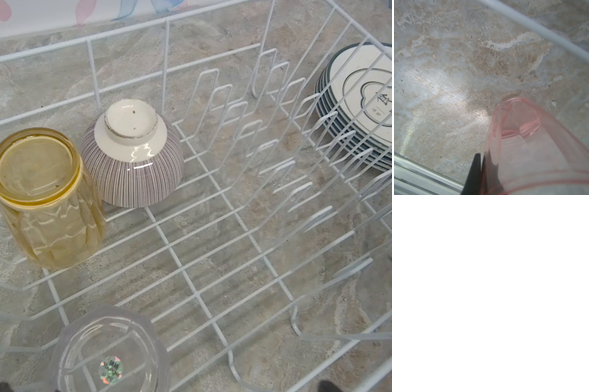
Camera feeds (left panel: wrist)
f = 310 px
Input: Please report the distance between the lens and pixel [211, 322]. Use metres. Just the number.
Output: 0.283
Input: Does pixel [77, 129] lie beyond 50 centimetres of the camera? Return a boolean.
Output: False
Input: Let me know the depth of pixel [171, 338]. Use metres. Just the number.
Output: 0.273
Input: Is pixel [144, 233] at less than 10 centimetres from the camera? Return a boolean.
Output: False
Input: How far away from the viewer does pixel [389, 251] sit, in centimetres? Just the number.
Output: 37.0
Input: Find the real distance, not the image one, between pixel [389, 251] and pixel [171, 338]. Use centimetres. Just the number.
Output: 26.8
